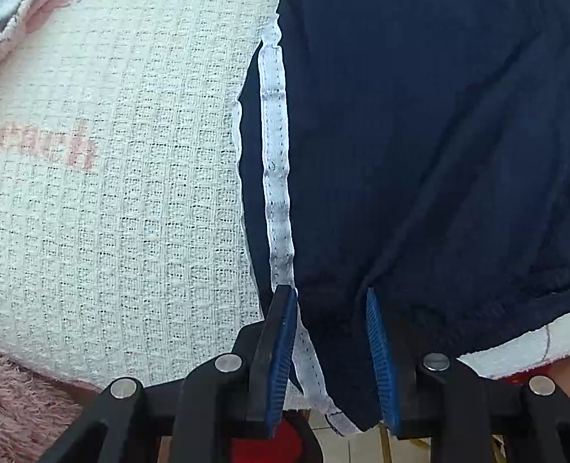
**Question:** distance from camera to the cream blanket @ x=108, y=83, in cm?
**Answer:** 14.0

